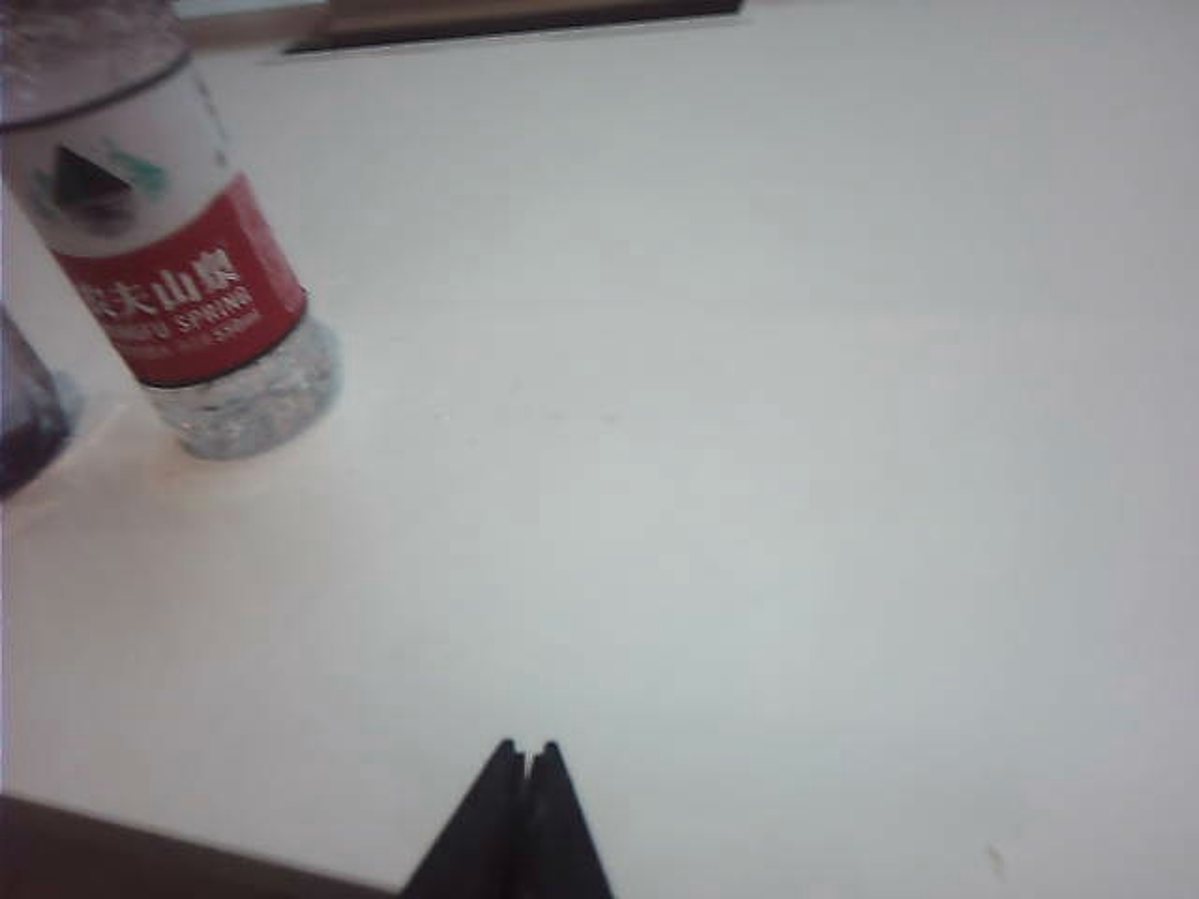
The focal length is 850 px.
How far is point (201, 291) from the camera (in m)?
0.266
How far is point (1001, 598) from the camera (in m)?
0.213
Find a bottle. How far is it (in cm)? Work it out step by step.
Location: (122, 176)
Edges: (58, 261), (240, 173)
Apparent size = √((240 - 58)² + (261 - 173)²) = 202 px
Actual size ≈ 5.9 cm
Distance = focal length × actual size / apparent size = 850 × 5.9 / 202 = 24.8 cm
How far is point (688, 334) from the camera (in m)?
0.317
